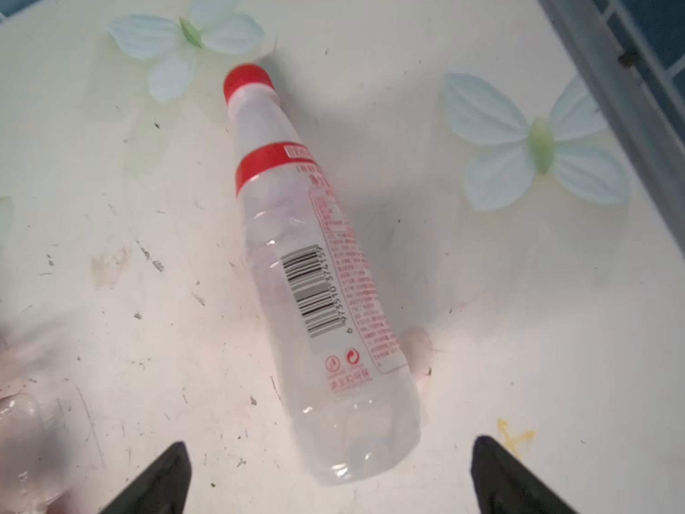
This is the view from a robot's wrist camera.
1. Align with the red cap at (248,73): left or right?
In this image, the red cap at (248,73) sits on the gripper's left.
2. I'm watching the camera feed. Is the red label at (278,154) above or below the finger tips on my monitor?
In the photo, the red label at (278,154) is above the finger tips.
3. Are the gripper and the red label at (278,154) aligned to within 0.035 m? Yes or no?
no
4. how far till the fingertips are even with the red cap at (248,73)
For the fingertips to be even with the red cap at (248,73), the arm must advance 14.8 cm.
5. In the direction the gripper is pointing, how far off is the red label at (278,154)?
The red label at (278,154) lies ahead of the gripper tips, along the gripper axis, by 10.6 cm.
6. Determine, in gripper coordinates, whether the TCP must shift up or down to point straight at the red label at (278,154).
To aim directly at the red label at (278,154), the end effector must shift, in its own frame, up.
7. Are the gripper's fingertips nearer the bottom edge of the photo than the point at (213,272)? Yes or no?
Yes.
